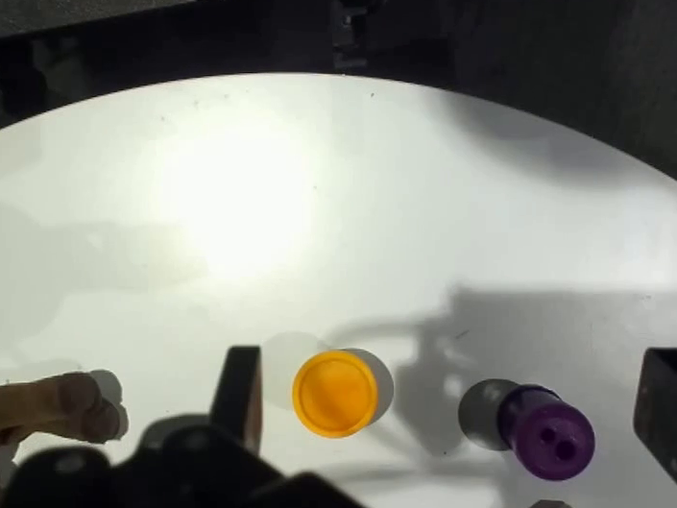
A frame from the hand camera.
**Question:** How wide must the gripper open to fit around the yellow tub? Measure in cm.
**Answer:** My estimate is 5 cm.

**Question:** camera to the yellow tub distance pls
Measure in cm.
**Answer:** It's roughly 40 cm from the lens.

